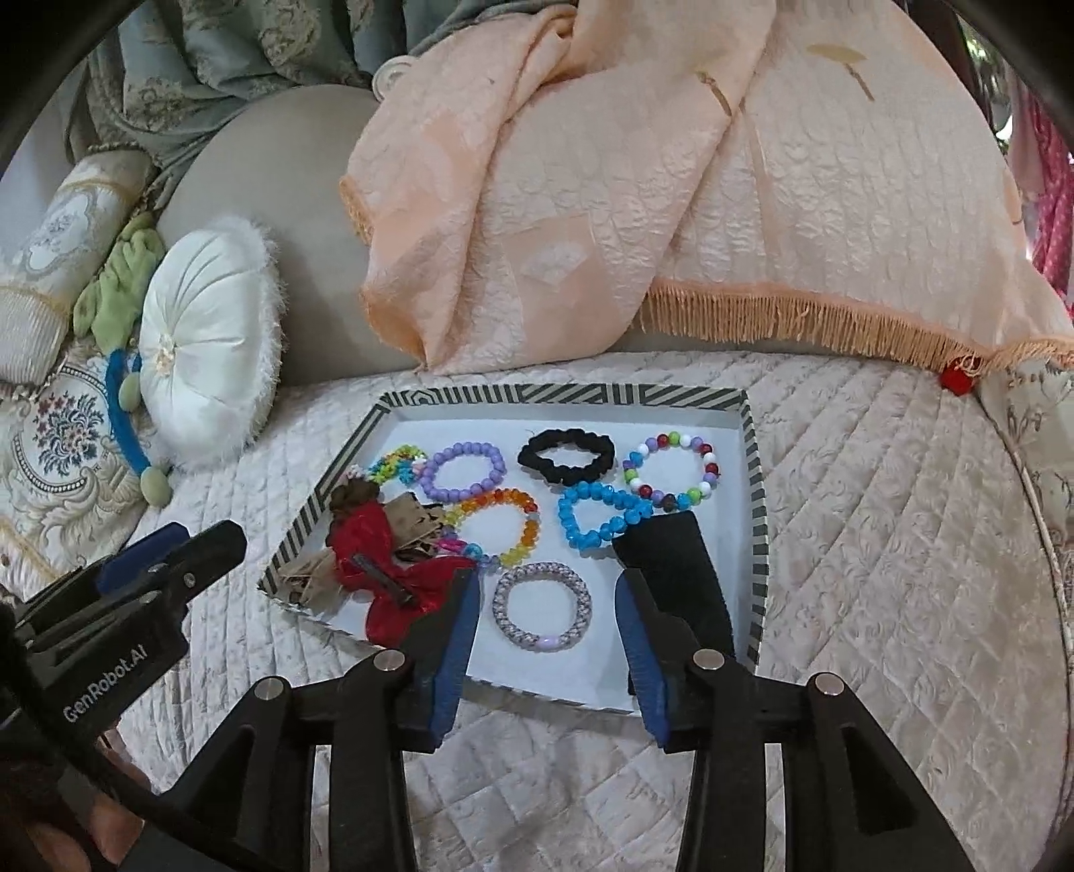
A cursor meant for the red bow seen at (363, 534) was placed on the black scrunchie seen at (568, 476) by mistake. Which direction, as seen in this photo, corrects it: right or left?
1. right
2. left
2
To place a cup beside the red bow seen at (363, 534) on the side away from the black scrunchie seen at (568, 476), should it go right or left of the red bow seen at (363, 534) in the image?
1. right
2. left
2
